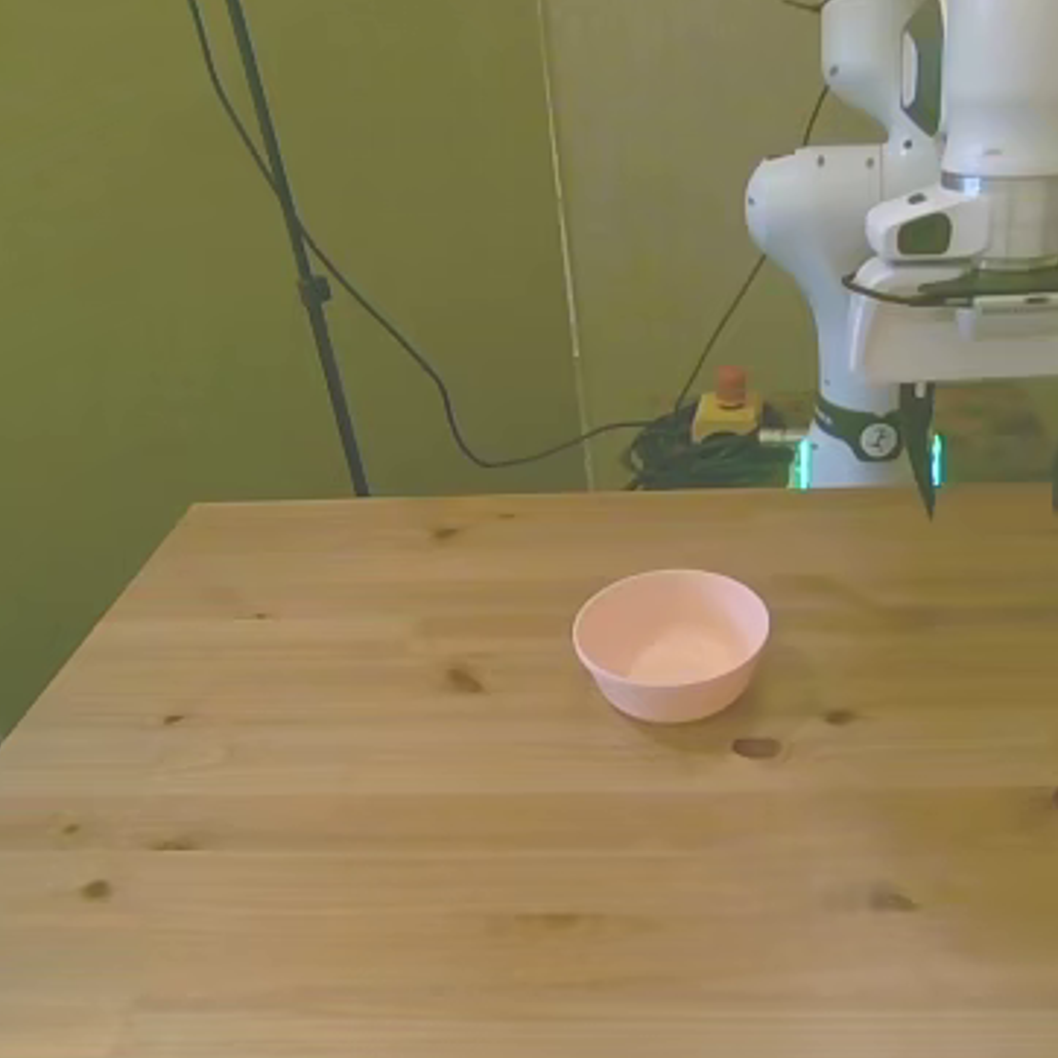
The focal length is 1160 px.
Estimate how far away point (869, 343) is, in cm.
70.5
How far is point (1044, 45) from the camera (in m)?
0.607
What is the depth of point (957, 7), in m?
0.631
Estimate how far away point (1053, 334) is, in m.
0.701
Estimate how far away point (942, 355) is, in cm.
70.8
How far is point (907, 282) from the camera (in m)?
0.682
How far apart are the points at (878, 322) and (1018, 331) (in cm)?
8.5
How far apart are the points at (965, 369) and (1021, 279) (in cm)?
6.4
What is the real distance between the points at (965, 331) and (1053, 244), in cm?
7.3
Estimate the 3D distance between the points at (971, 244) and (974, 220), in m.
0.013
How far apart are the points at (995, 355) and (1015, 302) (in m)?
0.033
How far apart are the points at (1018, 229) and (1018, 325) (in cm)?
6.7
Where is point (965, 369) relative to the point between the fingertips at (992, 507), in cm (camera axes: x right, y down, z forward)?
-3.1, -8.1, -6.0
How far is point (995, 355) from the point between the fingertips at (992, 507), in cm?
11.1
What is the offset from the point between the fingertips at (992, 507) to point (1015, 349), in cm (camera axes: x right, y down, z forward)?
-0.2, -9.2, -6.6
